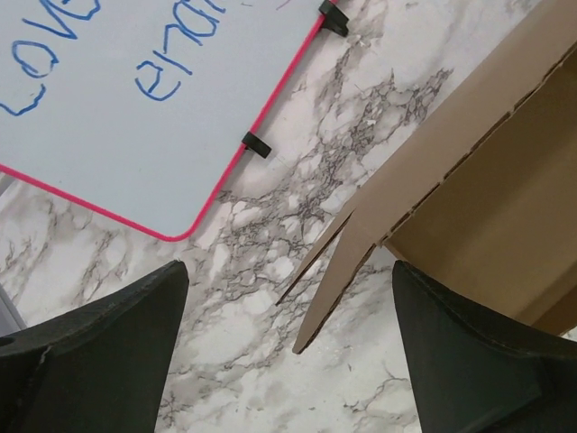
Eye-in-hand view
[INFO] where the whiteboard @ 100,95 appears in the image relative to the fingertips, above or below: above
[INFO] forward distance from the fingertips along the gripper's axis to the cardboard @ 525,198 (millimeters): 155
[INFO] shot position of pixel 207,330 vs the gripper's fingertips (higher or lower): lower
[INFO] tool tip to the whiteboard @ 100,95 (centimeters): 28.0
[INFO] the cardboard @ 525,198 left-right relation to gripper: right
